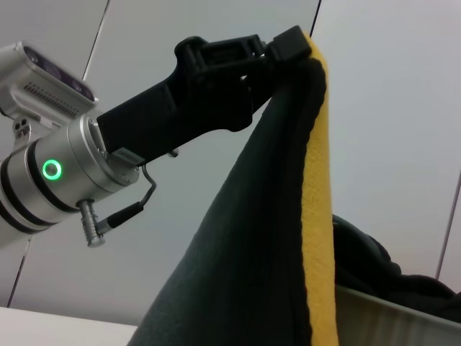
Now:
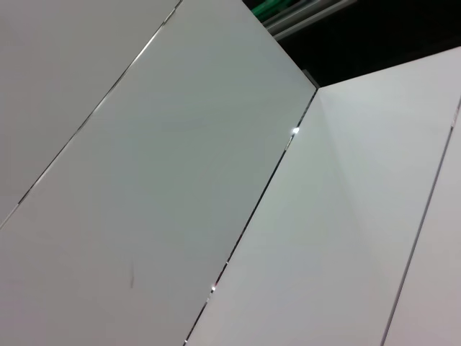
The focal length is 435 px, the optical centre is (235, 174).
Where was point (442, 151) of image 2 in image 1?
out of view
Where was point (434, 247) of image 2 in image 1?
out of view
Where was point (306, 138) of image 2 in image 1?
out of view
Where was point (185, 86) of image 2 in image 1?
out of view
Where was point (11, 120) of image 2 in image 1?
out of view
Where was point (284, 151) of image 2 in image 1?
out of view
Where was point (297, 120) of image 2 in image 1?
out of view
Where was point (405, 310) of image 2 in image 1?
out of view
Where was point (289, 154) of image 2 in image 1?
out of view
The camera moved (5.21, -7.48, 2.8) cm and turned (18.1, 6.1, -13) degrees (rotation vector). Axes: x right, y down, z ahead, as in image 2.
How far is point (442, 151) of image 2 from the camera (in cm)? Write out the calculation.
Same point in image 1: out of view, so can't triangulate
Estimated depth ≈ 72.6 cm
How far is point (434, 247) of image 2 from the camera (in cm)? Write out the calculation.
Same point in image 1: out of view, so can't triangulate
Estimated depth ≈ 63.1 cm
